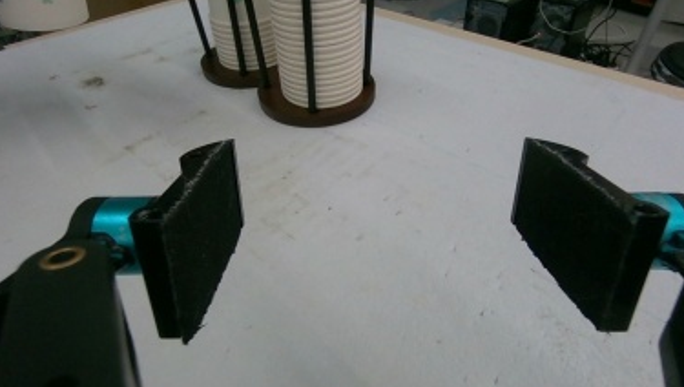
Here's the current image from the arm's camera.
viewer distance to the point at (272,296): 0.213 m.
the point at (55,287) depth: 0.061 m.
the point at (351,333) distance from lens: 0.196 m.
